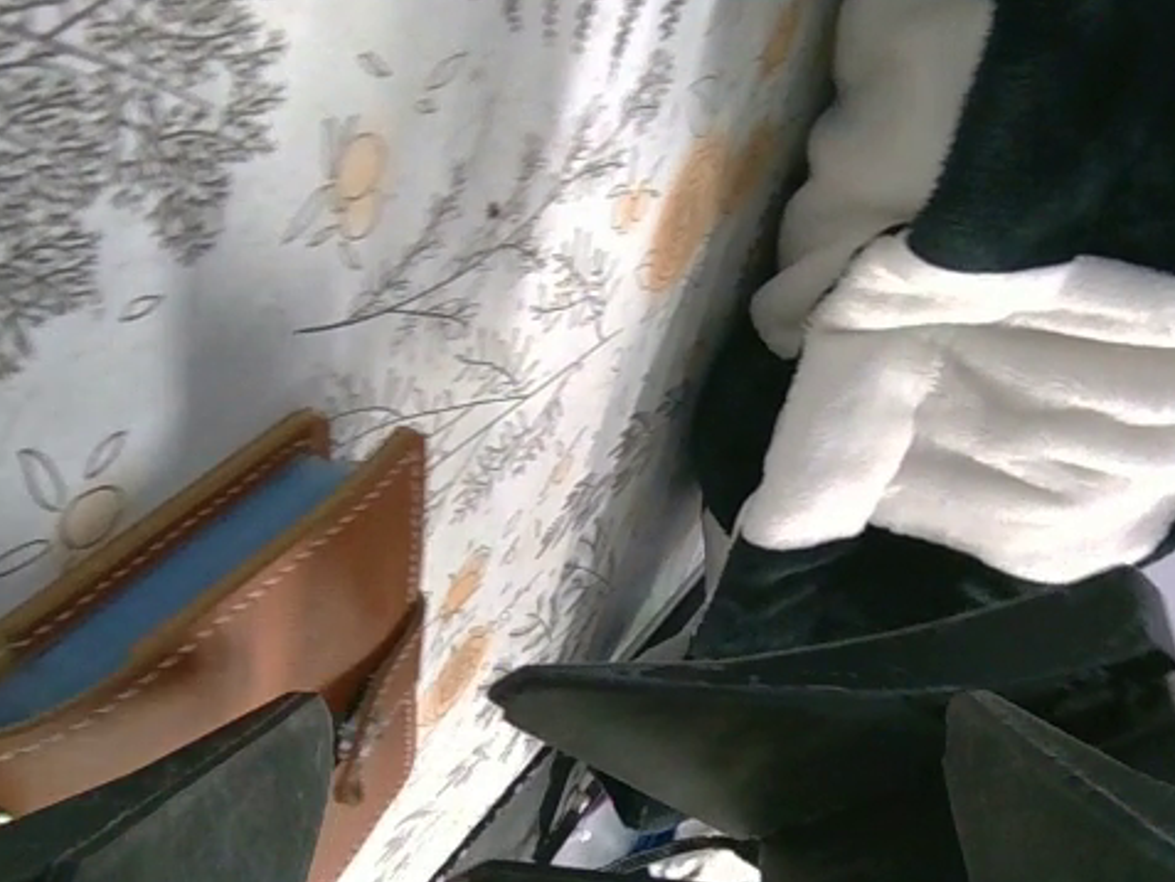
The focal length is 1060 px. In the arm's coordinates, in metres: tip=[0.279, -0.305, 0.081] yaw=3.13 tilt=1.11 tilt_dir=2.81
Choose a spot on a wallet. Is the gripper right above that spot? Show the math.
Wallet: pixel (247, 602)
Going straight down, the gripper lands at: (357, 552)
Error right in the picture ≈ -0.016 m
Error up in the picture ≈ 0.014 m, ignoring height (the point only appears below the landing spot because of the viewpoint)
Picture right, in the arm's axes = (cos(yaw), sin(yaw)) = (cos(3.13), sin(3.13)) = (-1.000, 0.012)
Picture up, in the arm's axes = (-sin(yaw), cos(yaw)) = (-0.012, -1.000)
Move = error right × picture right + error up × picture up = -0.016 × (-1.000, 0.012) + 0.014 × (-0.012, -1.000) = (0.016, -0.014) m
Target = tip + move = (0.279, -0.305) + (0.016, -0.014) = (0.295, -0.319) m
Length of the move = √(0.016² + (-0.014)²) = 0.021 m
Lined up (within 0.02 m)? 0.021 ≥ 0.02, so no
